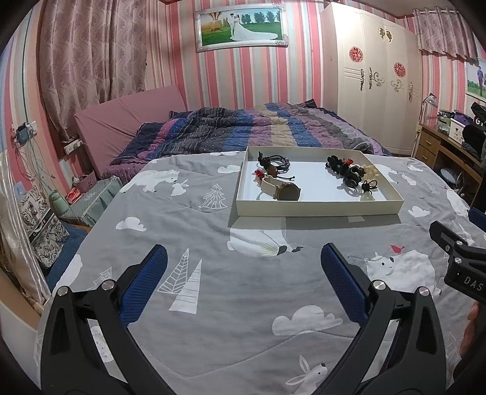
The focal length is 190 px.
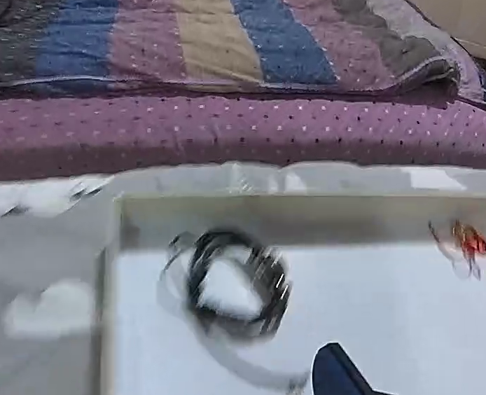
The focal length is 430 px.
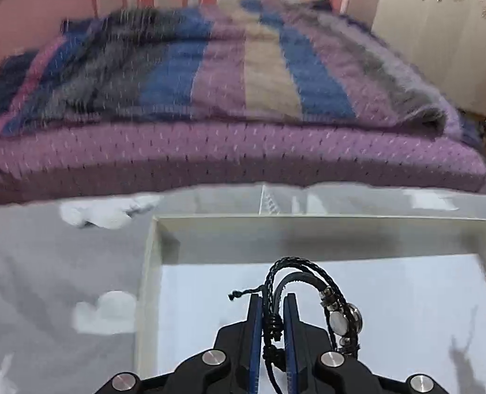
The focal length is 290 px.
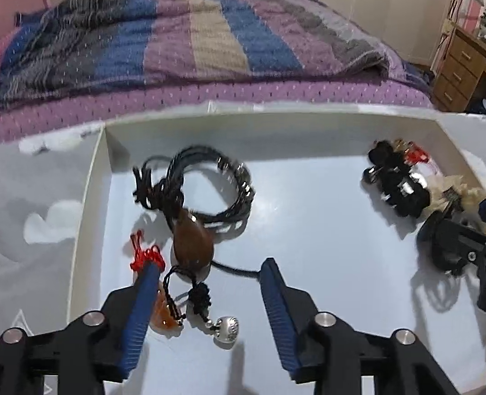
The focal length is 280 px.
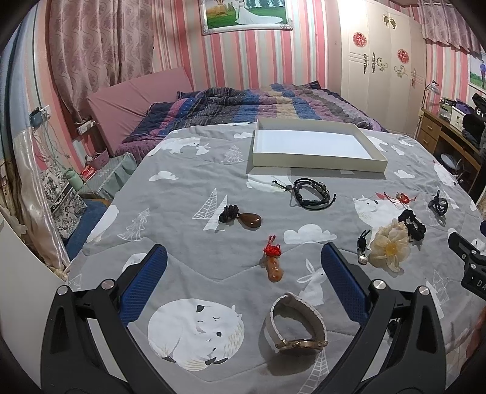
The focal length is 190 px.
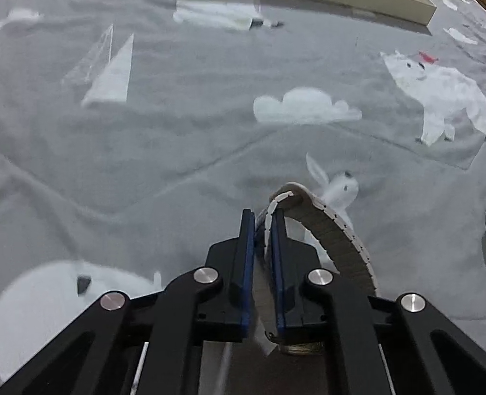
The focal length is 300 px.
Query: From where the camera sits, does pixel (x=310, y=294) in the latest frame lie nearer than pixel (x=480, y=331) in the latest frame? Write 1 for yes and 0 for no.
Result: 1
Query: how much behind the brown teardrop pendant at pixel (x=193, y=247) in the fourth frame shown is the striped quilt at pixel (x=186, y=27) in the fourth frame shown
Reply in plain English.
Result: I'd say 0.81 metres.
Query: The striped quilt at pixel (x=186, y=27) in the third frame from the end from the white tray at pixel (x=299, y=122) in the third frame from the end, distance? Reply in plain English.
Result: 1.02 metres
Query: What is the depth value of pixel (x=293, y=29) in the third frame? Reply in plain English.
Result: Pixel (x=293, y=29) in the third frame sits about 1.40 metres away.
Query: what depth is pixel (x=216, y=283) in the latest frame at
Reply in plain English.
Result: I'd estimate 0.08 metres.
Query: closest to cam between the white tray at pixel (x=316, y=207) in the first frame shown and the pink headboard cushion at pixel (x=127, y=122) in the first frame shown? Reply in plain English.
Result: That would be the white tray.
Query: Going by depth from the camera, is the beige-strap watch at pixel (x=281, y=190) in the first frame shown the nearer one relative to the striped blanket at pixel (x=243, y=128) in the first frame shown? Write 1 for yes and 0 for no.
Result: 1
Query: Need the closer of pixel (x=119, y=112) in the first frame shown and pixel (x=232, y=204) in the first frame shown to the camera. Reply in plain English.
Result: Pixel (x=232, y=204) in the first frame shown.
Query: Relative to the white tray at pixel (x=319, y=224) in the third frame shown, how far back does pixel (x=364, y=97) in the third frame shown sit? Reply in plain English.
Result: Roughly 0.64 metres.
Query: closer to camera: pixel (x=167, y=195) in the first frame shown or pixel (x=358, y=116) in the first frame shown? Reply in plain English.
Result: Pixel (x=167, y=195) in the first frame shown, it seems.
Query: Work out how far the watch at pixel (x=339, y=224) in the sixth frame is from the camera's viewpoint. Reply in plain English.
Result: That's 0.13 metres.
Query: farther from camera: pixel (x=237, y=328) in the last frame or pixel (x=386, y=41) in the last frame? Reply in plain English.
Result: Pixel (x=386, y=41) in the last frame, by depth.
